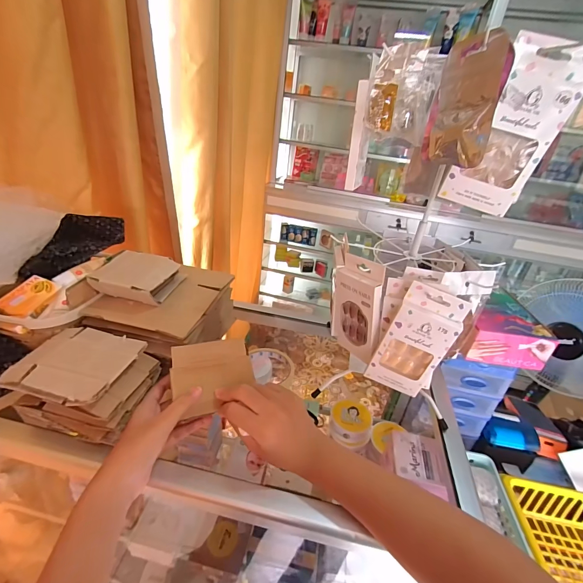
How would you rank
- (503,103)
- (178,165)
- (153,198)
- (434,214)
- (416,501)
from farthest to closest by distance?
(434,214)
(178,165)
(153,198)
(416,501)
(503,103)

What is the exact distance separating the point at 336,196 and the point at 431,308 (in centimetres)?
157.9

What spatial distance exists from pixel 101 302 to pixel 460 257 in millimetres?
523

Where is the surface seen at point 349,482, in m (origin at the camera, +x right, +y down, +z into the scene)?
(0.063, 0.207, 0.350)

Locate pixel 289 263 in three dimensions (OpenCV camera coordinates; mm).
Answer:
(-16, -183, 2092)

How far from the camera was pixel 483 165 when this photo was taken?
1.058ft

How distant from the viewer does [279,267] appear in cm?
243.0

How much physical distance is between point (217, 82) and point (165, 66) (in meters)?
0.162

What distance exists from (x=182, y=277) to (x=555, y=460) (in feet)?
2.771

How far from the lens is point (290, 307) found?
2.171m

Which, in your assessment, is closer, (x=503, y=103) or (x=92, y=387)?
(x=503, y=103)

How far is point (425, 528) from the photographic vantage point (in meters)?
0.315

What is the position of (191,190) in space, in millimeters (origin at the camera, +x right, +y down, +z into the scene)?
(-360, -362, 1163)

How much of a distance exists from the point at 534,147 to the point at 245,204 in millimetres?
1325

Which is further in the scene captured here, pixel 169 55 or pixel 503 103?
pixel 169 55

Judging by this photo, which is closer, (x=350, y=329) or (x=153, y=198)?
(x=350, y=329)

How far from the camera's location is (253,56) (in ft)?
3.998

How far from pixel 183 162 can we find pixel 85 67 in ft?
1.451

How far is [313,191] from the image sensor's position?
1869 millimetres

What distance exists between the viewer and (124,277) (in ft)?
1.547

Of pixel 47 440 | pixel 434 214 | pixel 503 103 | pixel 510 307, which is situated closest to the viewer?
pixel 503 103

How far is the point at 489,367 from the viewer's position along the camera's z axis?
0.600m

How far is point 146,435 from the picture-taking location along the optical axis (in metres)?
0.340
